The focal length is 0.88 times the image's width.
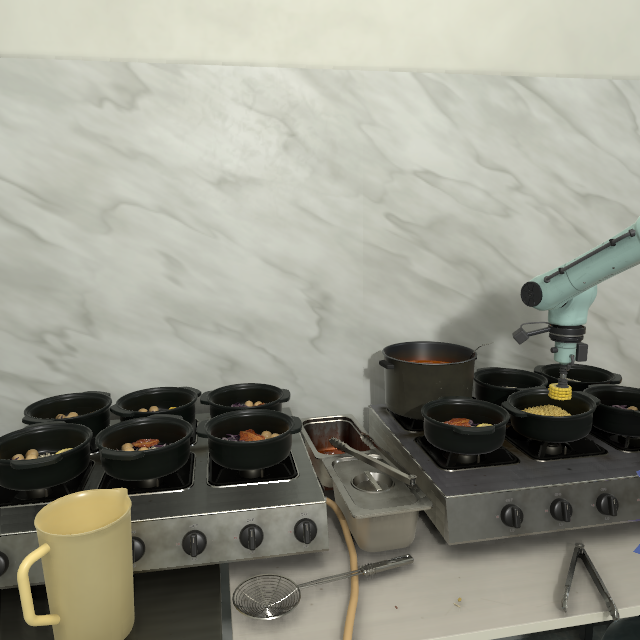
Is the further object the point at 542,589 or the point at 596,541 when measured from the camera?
the point at 596,541

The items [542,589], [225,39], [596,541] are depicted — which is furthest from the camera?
[225,39]

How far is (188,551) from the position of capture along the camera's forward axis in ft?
3.284

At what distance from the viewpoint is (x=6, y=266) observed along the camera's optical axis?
140.9cm

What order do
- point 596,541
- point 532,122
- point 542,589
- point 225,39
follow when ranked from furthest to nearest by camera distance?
point 532,122 > point 225,39 > point 596,541 > point 542,589

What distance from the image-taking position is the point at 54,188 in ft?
4.586

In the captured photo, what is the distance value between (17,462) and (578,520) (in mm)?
1075

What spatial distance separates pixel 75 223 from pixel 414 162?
906mm

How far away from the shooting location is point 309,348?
62.90 inches

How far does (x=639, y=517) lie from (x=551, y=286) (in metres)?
0.527

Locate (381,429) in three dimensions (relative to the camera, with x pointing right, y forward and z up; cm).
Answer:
(16.1, 148.2, -28.7)

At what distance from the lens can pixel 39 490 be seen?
1.132 metres

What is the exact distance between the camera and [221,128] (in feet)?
4.746

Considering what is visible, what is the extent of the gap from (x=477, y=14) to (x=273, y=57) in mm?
570

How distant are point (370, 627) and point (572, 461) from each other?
1.942ft

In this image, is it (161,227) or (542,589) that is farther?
(161,227)

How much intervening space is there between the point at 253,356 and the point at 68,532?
0.727m

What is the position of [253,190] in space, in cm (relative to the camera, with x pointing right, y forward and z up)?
(-17.5, 149.0, 34.1)

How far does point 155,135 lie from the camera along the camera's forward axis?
4.658ft

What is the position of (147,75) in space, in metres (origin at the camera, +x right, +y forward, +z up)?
(-0.424, 1.391, 0.602)

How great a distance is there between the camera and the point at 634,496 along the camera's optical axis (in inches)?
45.21

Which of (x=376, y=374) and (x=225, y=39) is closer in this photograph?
(x=225, y=39)

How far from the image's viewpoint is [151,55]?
1392 mm
